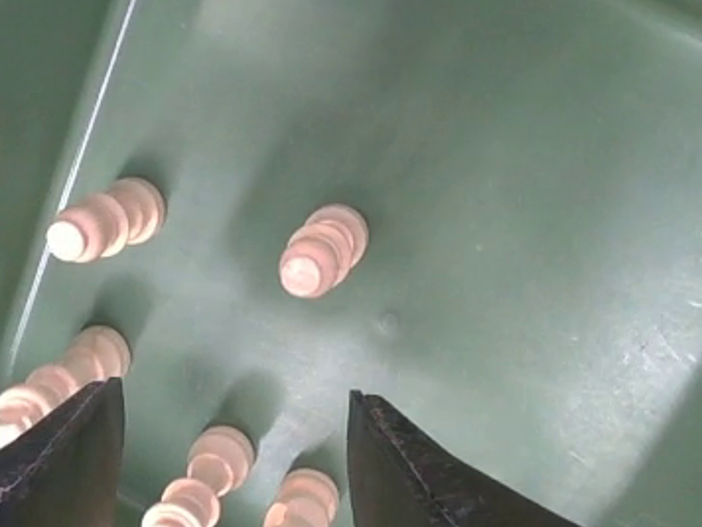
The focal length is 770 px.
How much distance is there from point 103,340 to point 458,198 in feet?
0.325

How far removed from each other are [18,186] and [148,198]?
3.2 cm

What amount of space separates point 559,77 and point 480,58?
17 millimetres

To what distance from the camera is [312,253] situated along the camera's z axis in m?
0.157

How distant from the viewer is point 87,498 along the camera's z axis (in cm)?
11.1

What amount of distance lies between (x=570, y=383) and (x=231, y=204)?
0.094 meters

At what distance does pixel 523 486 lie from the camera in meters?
0.203

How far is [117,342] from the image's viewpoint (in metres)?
0.205

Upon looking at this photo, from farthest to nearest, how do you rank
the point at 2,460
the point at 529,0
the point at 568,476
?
the point at 568,476
the point at 529,0
the point at 2,460

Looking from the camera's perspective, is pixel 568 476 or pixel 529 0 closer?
pixel 529 0

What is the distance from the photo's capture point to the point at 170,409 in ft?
0.695

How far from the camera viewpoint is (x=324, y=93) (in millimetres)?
186

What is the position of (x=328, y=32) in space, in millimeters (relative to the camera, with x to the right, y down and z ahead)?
(-6, -53, 182)

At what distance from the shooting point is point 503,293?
191mm

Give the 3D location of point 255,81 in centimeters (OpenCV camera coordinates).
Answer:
(-2.3, -4.3, 18.7)

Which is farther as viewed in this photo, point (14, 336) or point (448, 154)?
point (14, 336)

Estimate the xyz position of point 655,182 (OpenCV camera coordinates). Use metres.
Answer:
(0.066, -0.017, 0.181)

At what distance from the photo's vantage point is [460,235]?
19.0 cm

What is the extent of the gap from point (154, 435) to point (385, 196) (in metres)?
0.095

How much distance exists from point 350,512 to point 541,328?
2.84 inches

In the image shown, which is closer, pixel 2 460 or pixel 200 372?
pixel 2 460

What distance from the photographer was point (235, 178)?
0.194 meters

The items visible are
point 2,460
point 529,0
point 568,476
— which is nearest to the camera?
point 2,460
